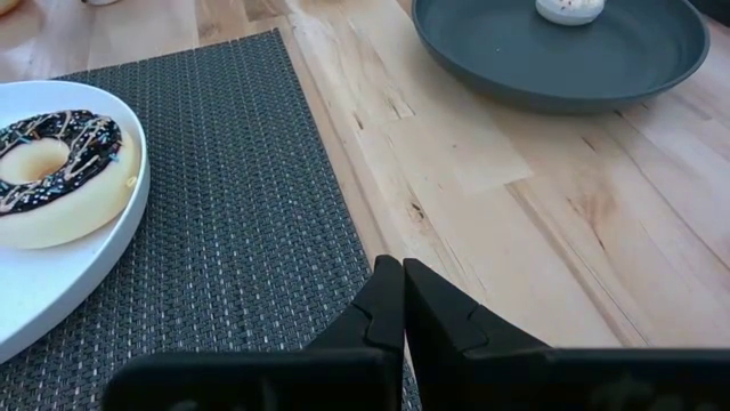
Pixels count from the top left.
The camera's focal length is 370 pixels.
which of the point at column 293, row 58 and the point at column 407, row 194 does the camera see from farther away
A. the point at column 407, row 194
B. the point at column 293, row 58

B.

Estimate the camera's range to the point at column 142, row 22.
A. 326 millimeters
B. 224 millimeters
C. 474 millimeters

A.

Can you measure the point at column 142, row 22 to the point at column 597, row 289?
A. 828 millimeters
B. 397 millimeters

B.

Nearer to camera: the point at column 573, row 112, or the point at column 597, row 289?
A. the point at column 597, row 289
B. the point at column 573, row 112

A.

what is distance of the point at column 419, row 174 to the camera
A. 111 millimeters
B. 214 millimeters
C. 57 millimeters
D. 29 millimeters

B.

The point at column 570, row 80 — depth?
A. 251 millimeters
B. 521 millimeters
C. 121 millimeters
D. 59 millimeters

A.

Length of the straight line joining the point at column 293, row 58 and the point at column 570, row 80?
A. 200 millimeters
B. 368 millimeters

A.

